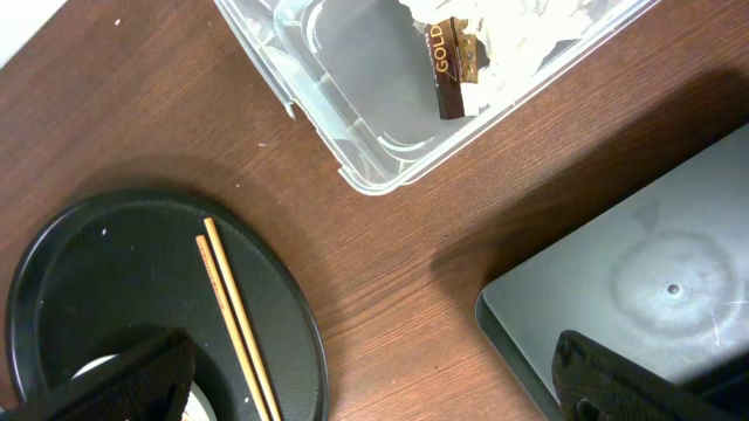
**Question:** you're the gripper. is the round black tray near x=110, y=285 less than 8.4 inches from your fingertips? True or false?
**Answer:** false

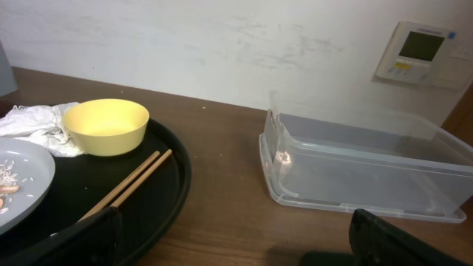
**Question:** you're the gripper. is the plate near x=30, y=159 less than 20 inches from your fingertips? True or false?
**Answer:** true

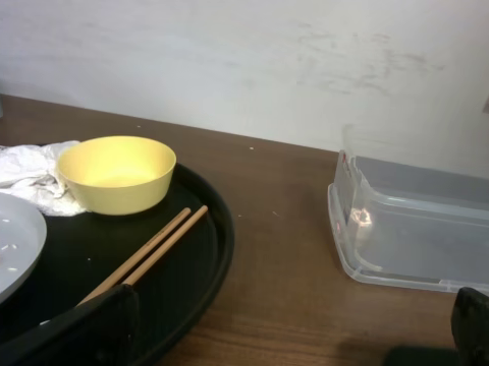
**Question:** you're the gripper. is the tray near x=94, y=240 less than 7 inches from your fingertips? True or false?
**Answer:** false

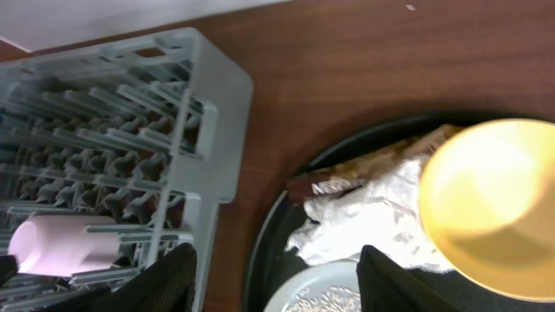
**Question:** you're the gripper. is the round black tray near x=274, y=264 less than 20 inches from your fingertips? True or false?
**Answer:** true

